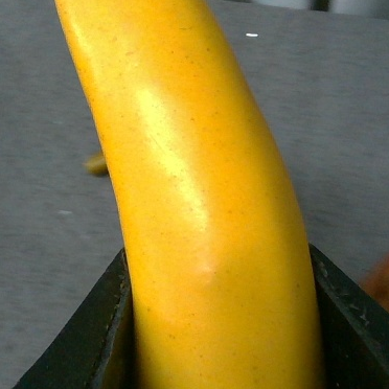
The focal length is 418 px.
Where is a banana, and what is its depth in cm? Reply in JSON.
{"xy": [176, 168], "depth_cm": 7.6}
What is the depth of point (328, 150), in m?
0.299
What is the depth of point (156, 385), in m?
0.072
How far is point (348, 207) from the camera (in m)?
0.268
